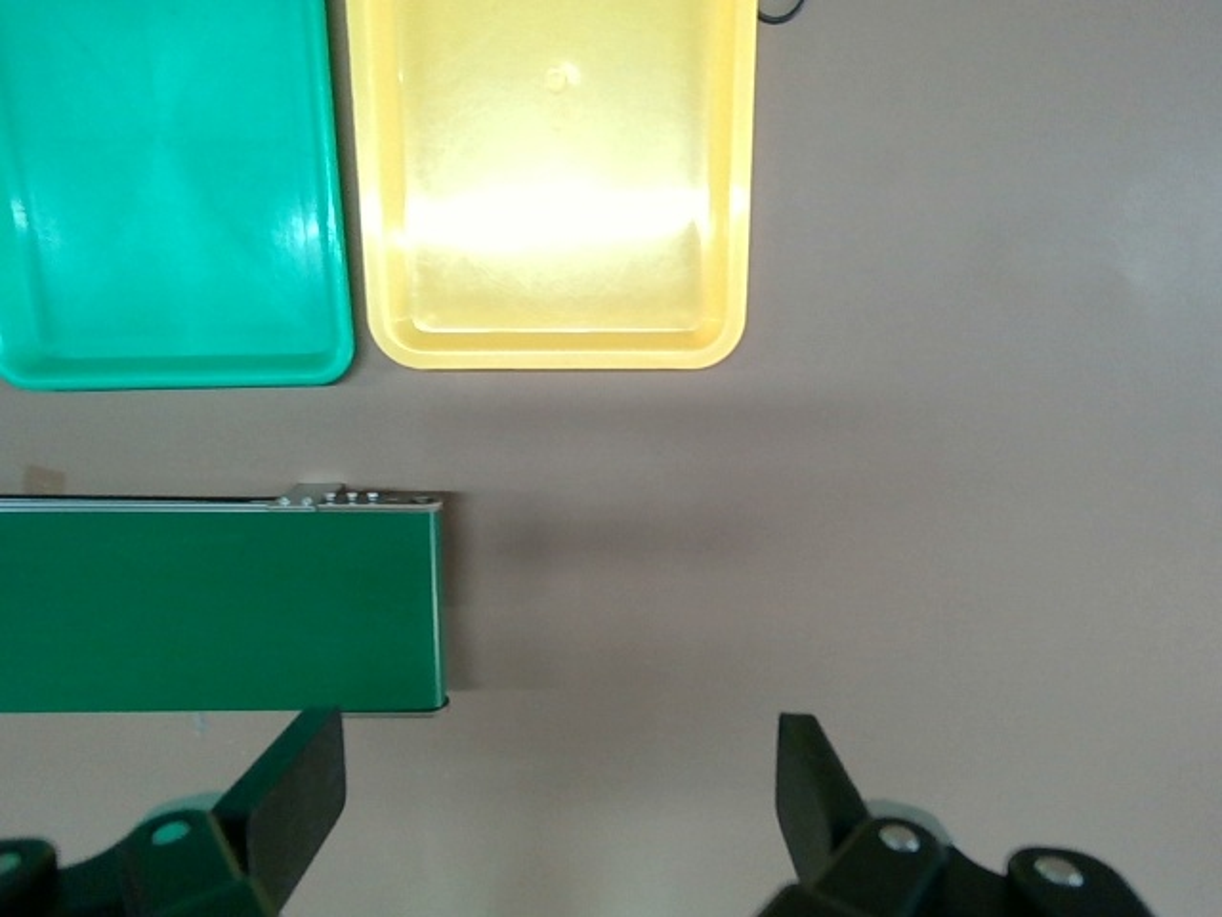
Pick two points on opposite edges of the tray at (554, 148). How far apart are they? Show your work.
Real size ≈ 26.6 cm
Edges: (359, 184), (749, 184)
Size in the image = 749 − 359 = 390 px
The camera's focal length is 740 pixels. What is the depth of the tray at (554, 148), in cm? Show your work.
Depth = focal length × real size / size in the image = 740 × 26.6 / 390 = 50.5 cm
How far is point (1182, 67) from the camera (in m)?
0.52
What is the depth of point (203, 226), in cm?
52.0
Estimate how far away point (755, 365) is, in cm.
55.7
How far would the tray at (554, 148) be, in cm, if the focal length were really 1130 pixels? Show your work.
Depth = focal length × real size / size in the image = 1130 × 26.6 / 390 = 77.1 cm
